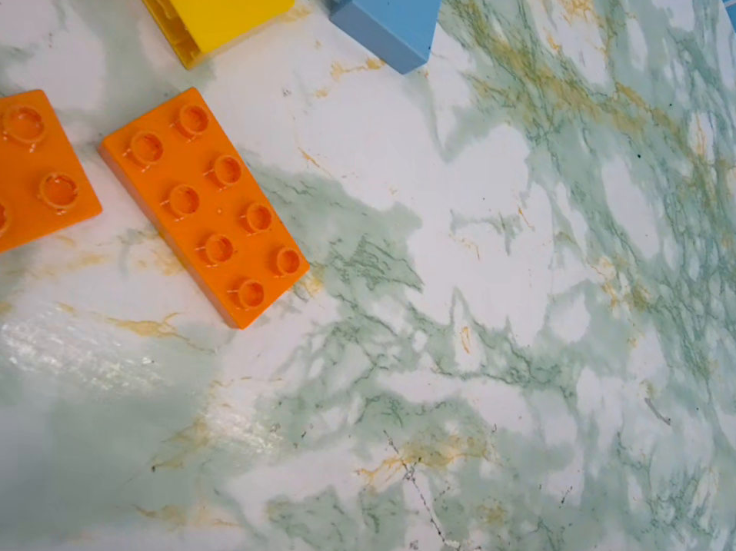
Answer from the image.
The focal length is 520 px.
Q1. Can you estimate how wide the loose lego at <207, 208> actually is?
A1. The loose lego at <207, 208> is approximately 3.3cm in width.

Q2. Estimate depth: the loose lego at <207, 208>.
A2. The loose lego at <207, 208> is at a depth of 15.8cm.

